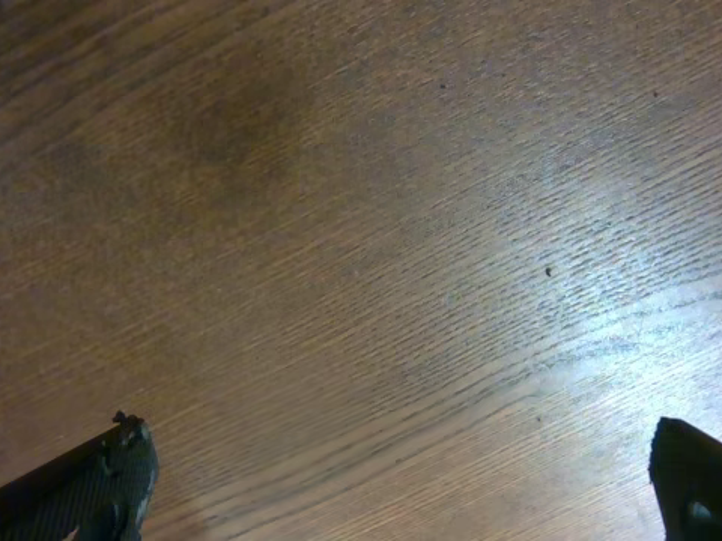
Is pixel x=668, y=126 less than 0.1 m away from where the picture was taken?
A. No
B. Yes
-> A
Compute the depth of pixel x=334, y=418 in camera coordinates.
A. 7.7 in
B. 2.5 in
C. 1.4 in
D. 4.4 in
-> A
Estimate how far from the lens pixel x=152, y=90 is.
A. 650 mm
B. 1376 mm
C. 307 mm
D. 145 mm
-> D
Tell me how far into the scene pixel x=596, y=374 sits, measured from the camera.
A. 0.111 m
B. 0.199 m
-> B
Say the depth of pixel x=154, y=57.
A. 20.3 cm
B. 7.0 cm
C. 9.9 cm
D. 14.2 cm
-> D
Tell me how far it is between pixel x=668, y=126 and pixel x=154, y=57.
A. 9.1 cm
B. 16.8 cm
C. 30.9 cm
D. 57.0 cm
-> B
